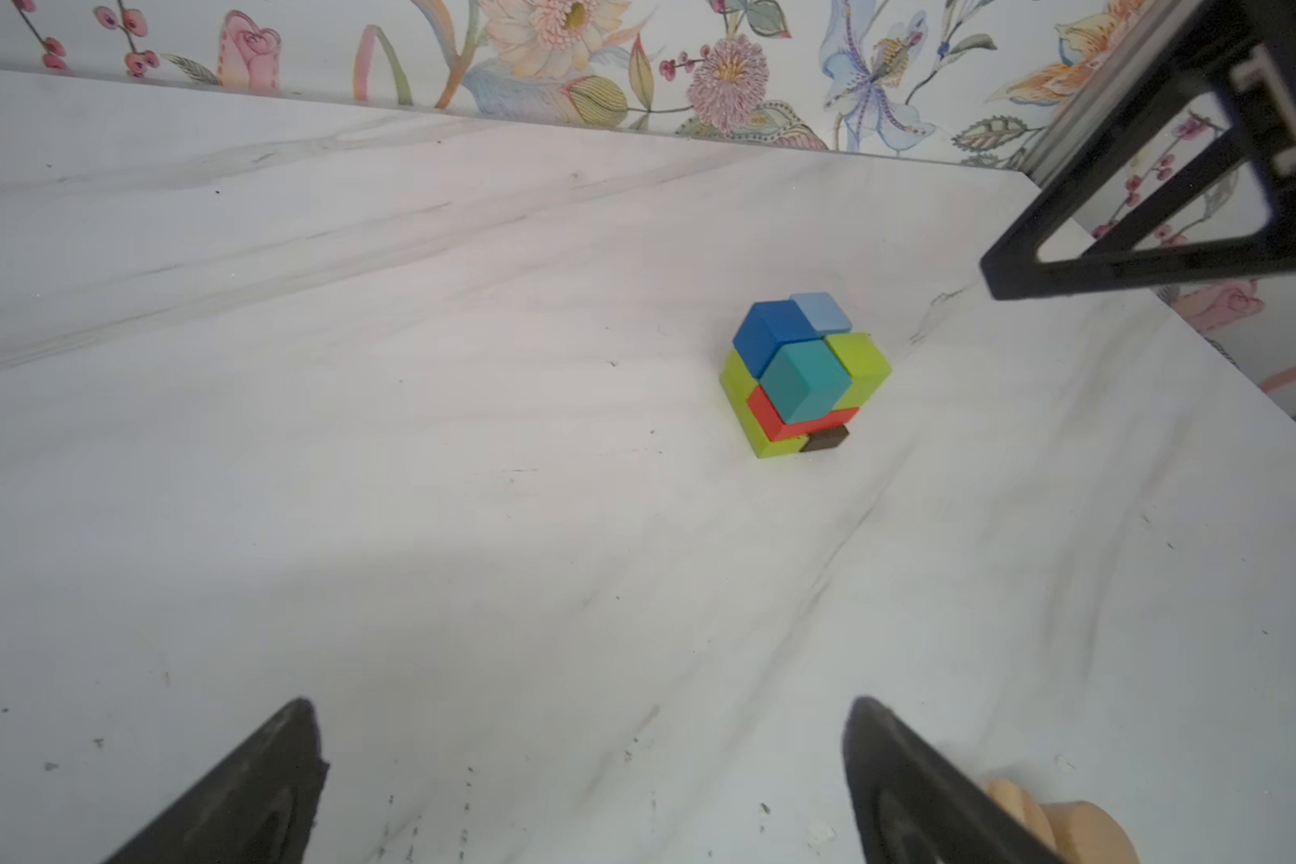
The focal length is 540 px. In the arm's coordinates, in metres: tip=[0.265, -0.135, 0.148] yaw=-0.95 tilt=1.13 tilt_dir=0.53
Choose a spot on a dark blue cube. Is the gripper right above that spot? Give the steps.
Dark blue cube: pixel (774, 325)
Going straight down, the gripper lands at: (506, 810)
Error right in the picture ≈ 0.129 m
Error up in the picture ≈ 0.210 m
Picture right, in the arm's axes = (cos(yaw), sin(yaw)) = (cos(-0.95), sin(-0.95)) = (0.582, -0.813)
Picture up, in the arm's axes = (-sin(yaw), cos(yaw)) = (0.813, 0.582)
Move = error right × picture right + error up × picture up = 0.129 × (0.582, -0.813) + 0.210 × (0.813, 0.582) = (0.246, 0.017) m
Target = tip + move = (0.265, -0.135) + (0.246, 0.017) = (0.511, -0.118) m
Length of the move = √(0.246² + 0.017²) = 0.247 m
Lined up (within 0.02 m)? 0.247 ≥ 0.02, so no
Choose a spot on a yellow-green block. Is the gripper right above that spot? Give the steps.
Yellow-green block: pixel (858, 355)
Going straight down, the gripper lands at: (506, 810)
Error right in the picture ≈ 0.178 m
Error up in the picture ≈ 0.197 m
Picture right, in the arm's axes = (cos(yaw), sin(yaw)) = (cos(-0.95), sin(-0.95)) = (0.582, -0.813)
Picture up, in the arm's axes = (-sin(yaw), cos(yaw)) = (0.813, 0.582)
Move = error right × picture right + error up × picture up = 0.178 × (0.582, -0.813) + 0.197 × (0.813, 0.582) = (0.264, -0.030) m
Target = tip + move = (0.265, -0.135) + (0.264, -0.030) = (0.529, -0.165) m
Length of the move = √(0.264² + (-0.030)²) = 0.266 m
Lined up (within 0.02 m)? 0.266 ≥ 0.02, so no
